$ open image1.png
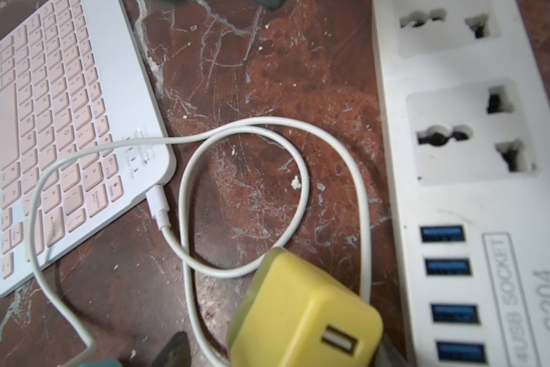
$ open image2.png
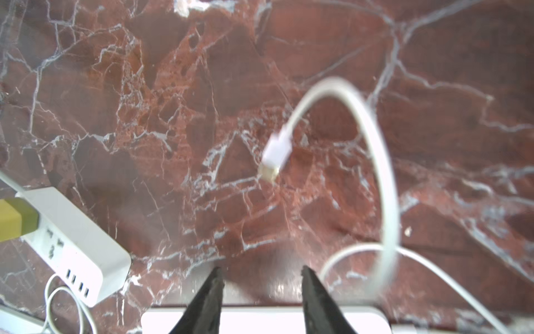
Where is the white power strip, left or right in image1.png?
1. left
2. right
2. right

